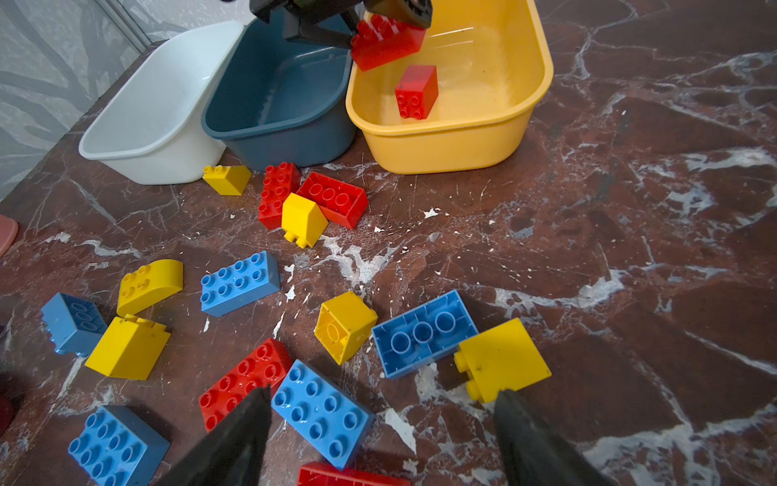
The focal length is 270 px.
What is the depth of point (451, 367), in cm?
18.8
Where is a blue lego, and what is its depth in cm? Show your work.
Pixel: (322, 412)
Opposite edges: (281, 384), (360, 445)
Apparent size = sqrt((360 - 281)**2 + (445 - 384)**2) = 100 px
Real size ~ 6.5 cm
Depth = focal length * real size / apparent size = 270 * 6.5 / 100 = 17.6 cm
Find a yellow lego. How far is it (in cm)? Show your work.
Pixel: (502, 357)
Opposite edges: (468, 375), (535, 346)
Apparent size = sqrt((535 - 468)**2 + (375 - 346)**2) = 73 px
Real size ~ 4.1 cm
Depth = focal length * real size / apparent size = 270 * 4.1 / 73 = 15.2 cm
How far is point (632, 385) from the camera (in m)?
0.161
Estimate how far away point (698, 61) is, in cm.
25.5
